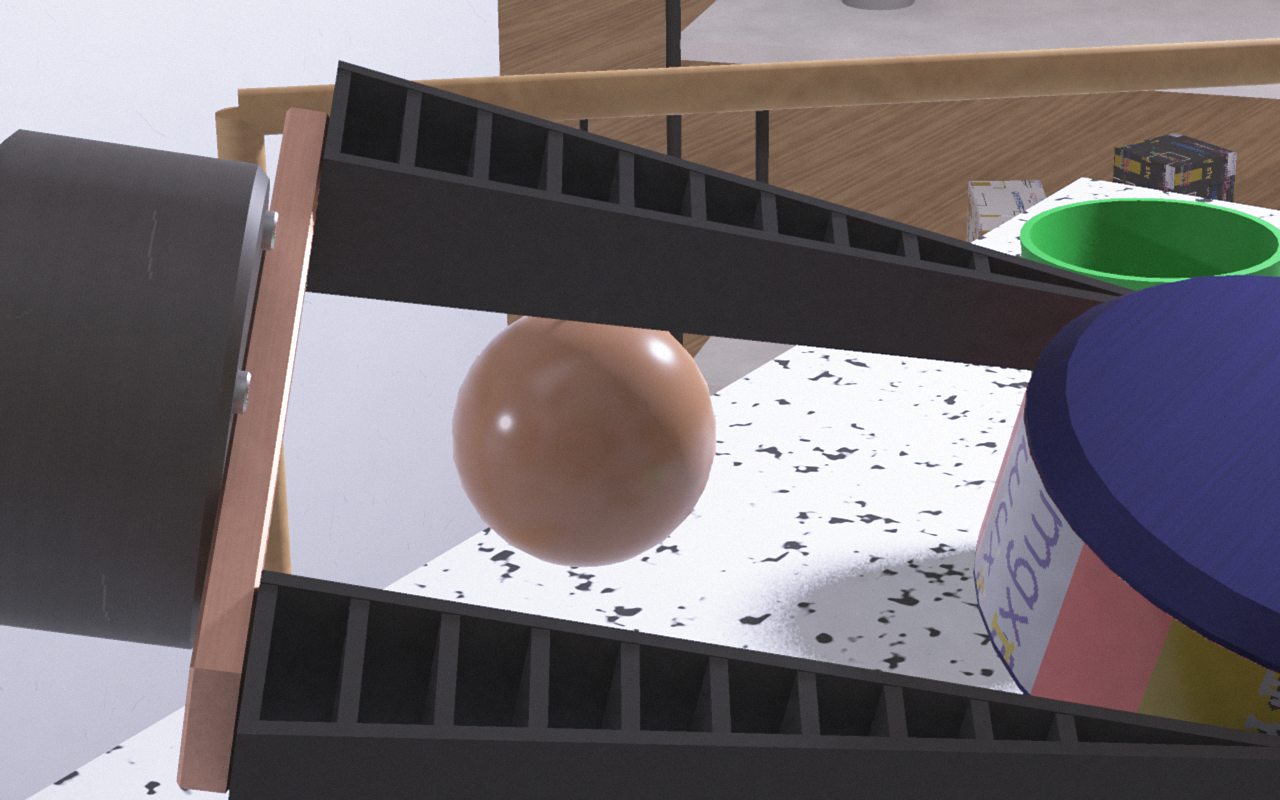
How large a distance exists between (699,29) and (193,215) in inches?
81.75

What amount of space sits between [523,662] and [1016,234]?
0.916 metres

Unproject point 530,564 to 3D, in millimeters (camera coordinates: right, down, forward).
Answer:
(-35, 52, 914)

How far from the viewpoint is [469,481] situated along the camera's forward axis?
1.979ft

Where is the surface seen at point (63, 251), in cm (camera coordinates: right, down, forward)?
(-6.6, -1.7, 32.7)

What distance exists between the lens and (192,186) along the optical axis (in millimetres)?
339

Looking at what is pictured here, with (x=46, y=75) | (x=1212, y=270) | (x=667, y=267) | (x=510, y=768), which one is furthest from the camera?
(x=46, y=75)

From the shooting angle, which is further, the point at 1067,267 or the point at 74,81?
the point at 74,81

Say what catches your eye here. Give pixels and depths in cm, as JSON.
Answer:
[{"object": "ball", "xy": [583, 439], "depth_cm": 58.6}]

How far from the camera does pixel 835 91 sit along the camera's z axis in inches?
23.23

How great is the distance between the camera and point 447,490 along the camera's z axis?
59.24 inches

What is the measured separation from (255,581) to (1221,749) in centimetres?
11.1

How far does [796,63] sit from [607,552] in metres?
0.109

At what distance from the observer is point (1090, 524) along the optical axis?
1.129 feet

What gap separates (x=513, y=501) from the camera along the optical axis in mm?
594

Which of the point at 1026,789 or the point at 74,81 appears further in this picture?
the point at 74,81

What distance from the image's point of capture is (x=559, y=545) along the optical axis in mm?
599

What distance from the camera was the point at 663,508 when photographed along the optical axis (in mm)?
598
